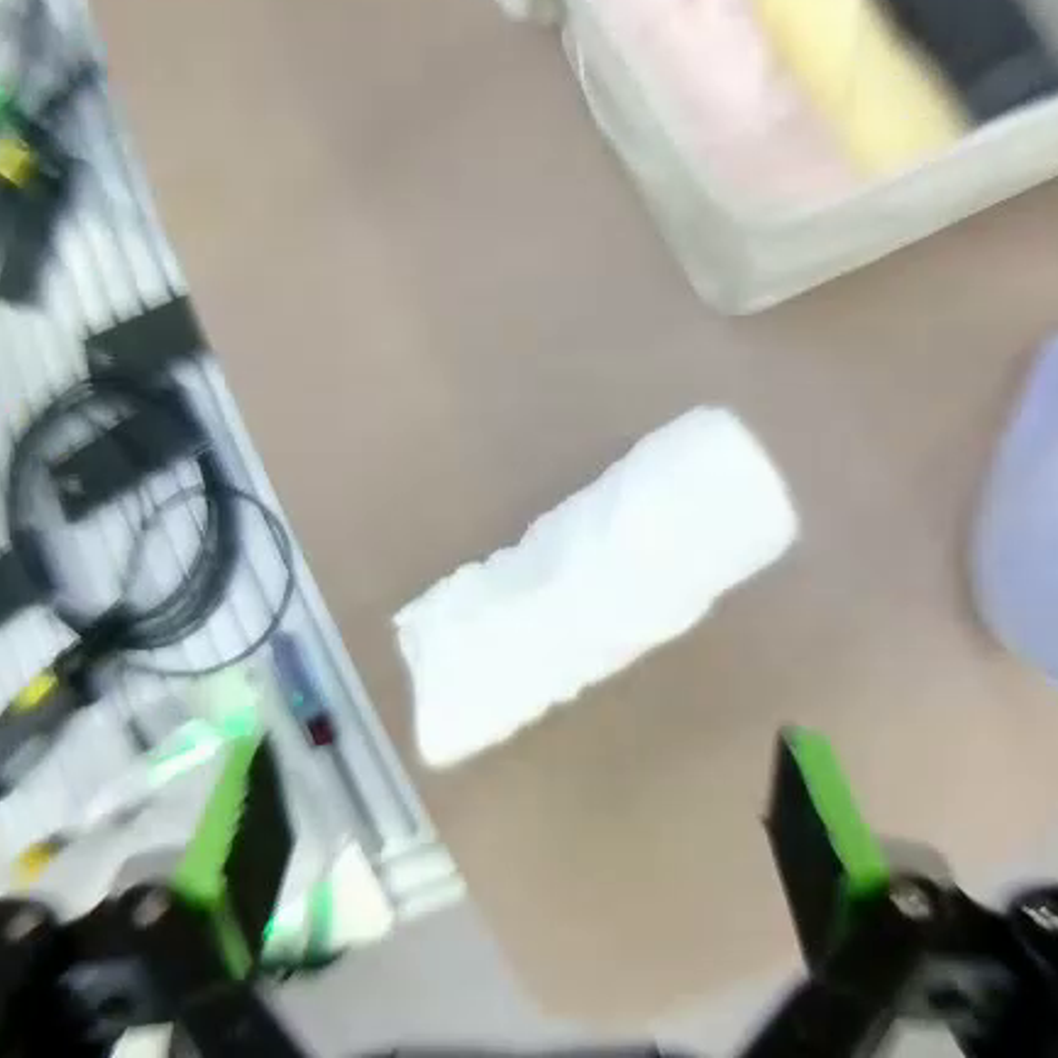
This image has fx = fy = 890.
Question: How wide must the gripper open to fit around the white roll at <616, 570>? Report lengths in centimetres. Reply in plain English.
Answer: The real width of the white roll at <616, 570> is roughly 8.6 cm.

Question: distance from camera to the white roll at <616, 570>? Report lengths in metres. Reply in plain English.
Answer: The z-distance from the camera to the white roll at <616, 570> is 0.413 m.

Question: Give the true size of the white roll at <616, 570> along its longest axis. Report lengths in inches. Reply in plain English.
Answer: The longest measurement of the white roll at <616, 570> is around 8.2 in.

